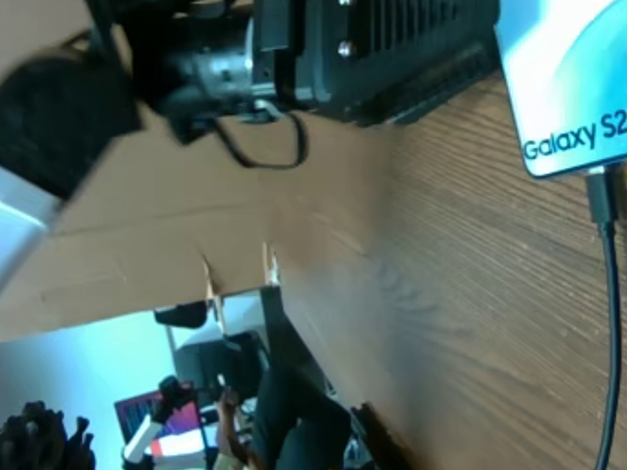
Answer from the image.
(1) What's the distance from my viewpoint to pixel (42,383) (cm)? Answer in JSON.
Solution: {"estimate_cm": 340.1}
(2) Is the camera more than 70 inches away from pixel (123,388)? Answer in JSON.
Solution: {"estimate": true}
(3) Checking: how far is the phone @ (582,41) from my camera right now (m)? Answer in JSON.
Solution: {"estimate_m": 0.222}
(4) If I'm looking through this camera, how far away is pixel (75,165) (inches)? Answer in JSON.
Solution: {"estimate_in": 12.3}
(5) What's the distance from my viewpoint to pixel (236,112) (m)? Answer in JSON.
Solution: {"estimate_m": 0.318}
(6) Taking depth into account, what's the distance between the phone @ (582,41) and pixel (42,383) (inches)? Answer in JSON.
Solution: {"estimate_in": 143.5}
